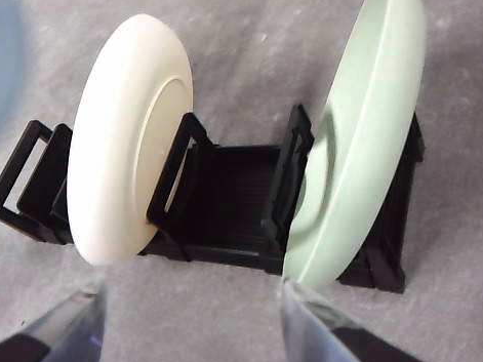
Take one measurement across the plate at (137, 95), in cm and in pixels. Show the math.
True span ~ 17.7 cm
Edges: (89, 262), (161, 22)
Span in the image = sqrt((161 - 89)**2 + (262 - 22)**2) = 251 px
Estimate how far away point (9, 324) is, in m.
0.496
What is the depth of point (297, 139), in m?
0.354
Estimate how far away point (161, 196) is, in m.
0.374
